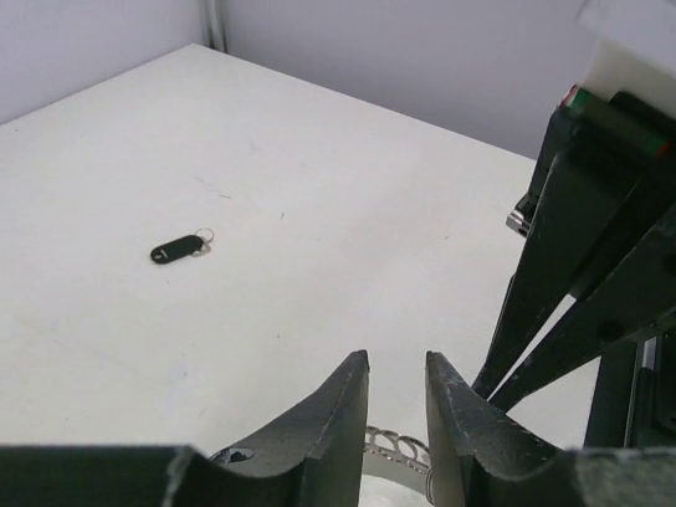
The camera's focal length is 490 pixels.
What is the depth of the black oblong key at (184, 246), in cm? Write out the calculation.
Actual span ≈ 4.7 cm
Opposite edges: (152, 258), (202, 240)
Span in the image = √((202 - 152)² + (258 - 240)²) = 53 px
Depth = focal length · actual span / span in the image = 490 · 4.7 / 53 = 43.5 cm
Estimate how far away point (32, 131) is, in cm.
55.4
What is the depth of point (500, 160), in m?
0.637
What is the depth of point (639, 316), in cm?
14.4
